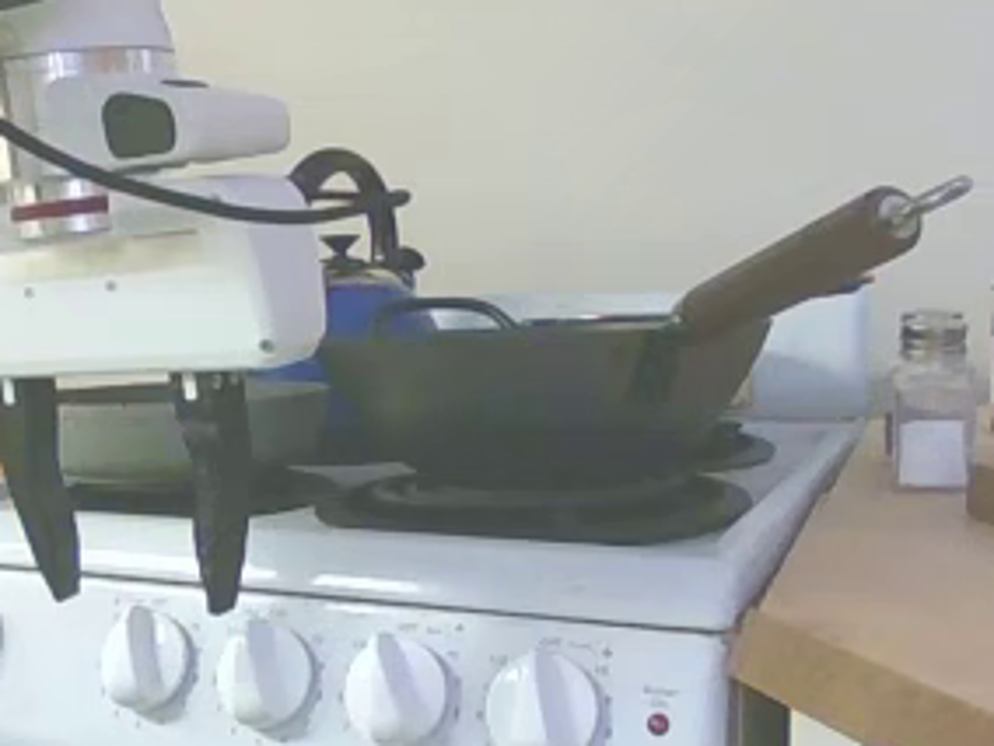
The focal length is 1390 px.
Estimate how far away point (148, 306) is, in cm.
54.1
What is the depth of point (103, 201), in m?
0.550
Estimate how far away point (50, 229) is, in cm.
56.3
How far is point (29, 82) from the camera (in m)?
0.525
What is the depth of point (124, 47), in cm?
54.0
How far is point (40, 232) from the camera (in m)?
0.566
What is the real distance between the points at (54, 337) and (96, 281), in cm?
3.4
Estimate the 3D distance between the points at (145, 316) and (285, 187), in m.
0.074
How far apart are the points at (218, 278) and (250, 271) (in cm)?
1.8
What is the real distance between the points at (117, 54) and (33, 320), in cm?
11.6
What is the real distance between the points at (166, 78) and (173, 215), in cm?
6.1
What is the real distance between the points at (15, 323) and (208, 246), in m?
0.107
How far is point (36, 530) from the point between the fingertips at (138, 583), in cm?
5.2
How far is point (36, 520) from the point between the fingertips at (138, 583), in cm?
5.4
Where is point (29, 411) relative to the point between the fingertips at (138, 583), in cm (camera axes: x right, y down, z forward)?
-4.7, -7.3, 0.5
